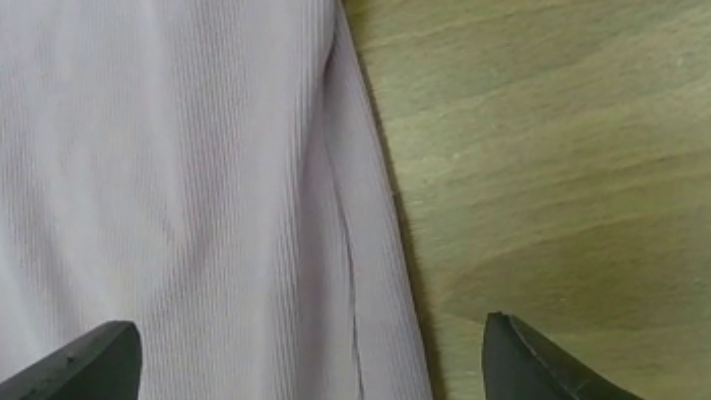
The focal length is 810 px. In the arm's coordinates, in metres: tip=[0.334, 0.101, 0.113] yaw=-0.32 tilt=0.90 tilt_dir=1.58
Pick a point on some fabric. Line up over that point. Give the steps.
Fabric: at (23, 74)
Where the gripper would land: (435, 287)
Error right in the image ≈ -0.143 m
Error up in the image ≈ 0.070 m
Image right, in the arm's axes = (cos(yaw), sin(yaw)) = (cos(-0.32), sin(-0.32)) = (0.949, -0.315)
Image up, in the arm's axes = (-sin(yaw), cos(yaw)) = (0.315, 0.949)
Move = error right × image right + error up × image up = -0.143 × (0.949, -0.315) + 0.070 × (0.315, 0.949) = (-0.114, 0.111) m
Goal = tip + move = (0.334, 0.101) + (-0.114, 0.111) = (0.220, 0.212) m
Distance to move = √((-0.114)² + 0.111²) = 0.159 m
Lined up before the move (within 0.02 m)? 0.159 ≥ 0.02, so no
